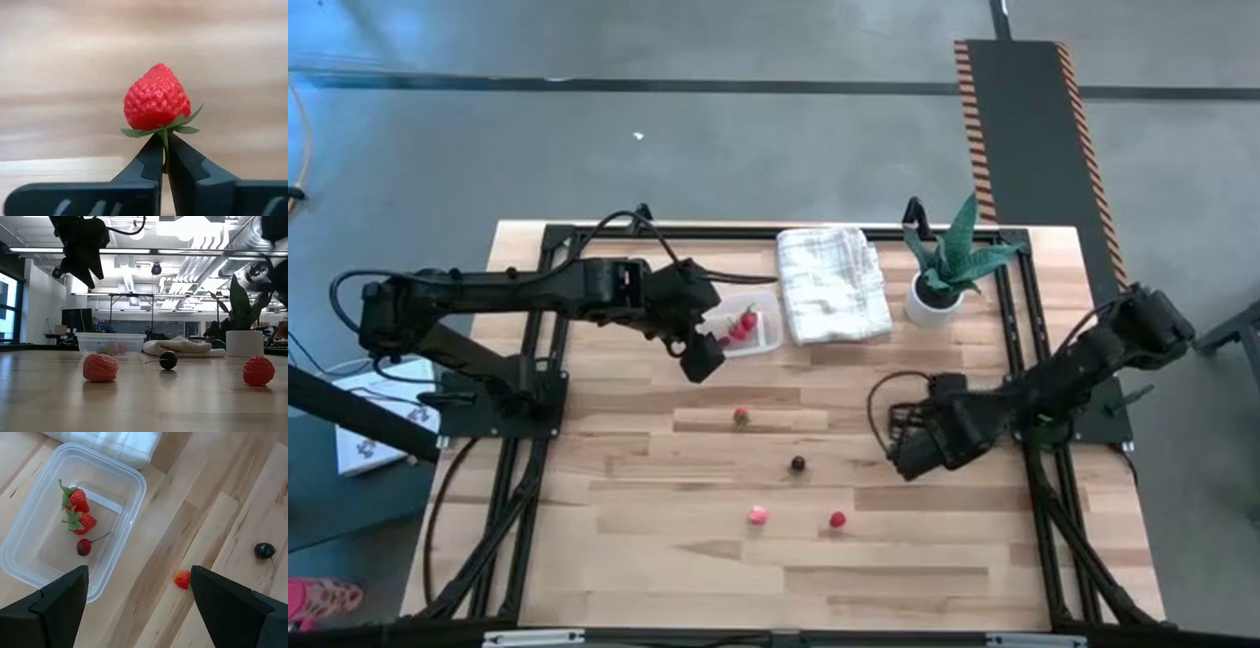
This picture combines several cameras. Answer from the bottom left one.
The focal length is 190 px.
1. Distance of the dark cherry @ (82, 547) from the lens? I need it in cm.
Maybe 25.4 cm.
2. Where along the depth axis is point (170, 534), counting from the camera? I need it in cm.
29.6 cm or so.
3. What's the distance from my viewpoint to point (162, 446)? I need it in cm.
31.8 cm or so.
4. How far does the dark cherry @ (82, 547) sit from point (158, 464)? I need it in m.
The distance is about 0.177 m.
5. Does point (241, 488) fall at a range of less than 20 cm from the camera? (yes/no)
no
